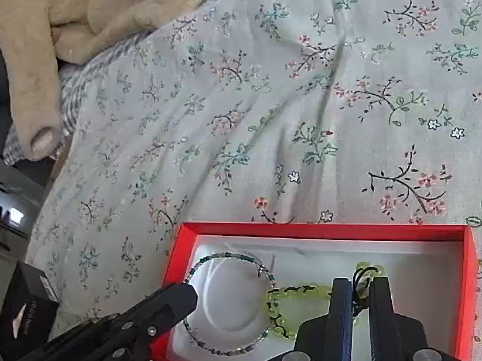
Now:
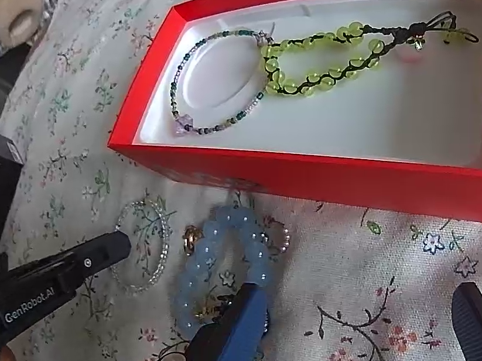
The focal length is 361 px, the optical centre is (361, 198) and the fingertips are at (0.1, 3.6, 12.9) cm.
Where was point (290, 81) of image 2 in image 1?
[290, 326]
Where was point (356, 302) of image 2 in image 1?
out of view
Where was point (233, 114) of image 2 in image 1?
[243, 346]
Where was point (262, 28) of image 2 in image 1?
[263, 260]
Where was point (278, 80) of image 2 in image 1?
[281, 325]
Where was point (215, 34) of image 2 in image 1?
[223, 253]
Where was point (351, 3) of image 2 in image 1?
[338, 252]
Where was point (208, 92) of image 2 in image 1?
[222, 314]
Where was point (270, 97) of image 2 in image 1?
[274, 335]
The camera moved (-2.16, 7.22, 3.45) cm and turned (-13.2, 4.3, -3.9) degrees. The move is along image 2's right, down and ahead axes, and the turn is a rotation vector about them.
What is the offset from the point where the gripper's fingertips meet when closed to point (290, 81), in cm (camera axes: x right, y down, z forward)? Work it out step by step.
Match in image 1: (290, 326)
Lens distortion: too large to triangulate
Estimated depth ≈ 14.6 cm
Right of the camera ≈ -3.1 cm
Down from the camera ≈ -5.0 cm
From the fingertips = (right, down, depth) - fingertips = (-3.1, -5.0, 14.6) - (0.1, 3.6, 12.9) = (-3.2, -8.6, 1.7) cm
Between the fingers? no
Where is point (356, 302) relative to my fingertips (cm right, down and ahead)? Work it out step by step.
Match in image 1: out of view, so can't triangulate
Estimated depth ≈ 15.3 cm
Right of the camera = (x - centre x) · depth / focal length = (356 - 361) · 15.3 / 361 = -0.2 cm
Down from the camera = (y - centre y) · depth / focal length = (302 - 198) · 15.3 / 361 = 4.4 cm
From the fingertips = (right, down, depth) - fingertips = (-0.2, 4.4, 15.3) - (0.1, 3.6, 12.9) = (-0.3, 0.8, 2.4) cm
Between the fingers? no
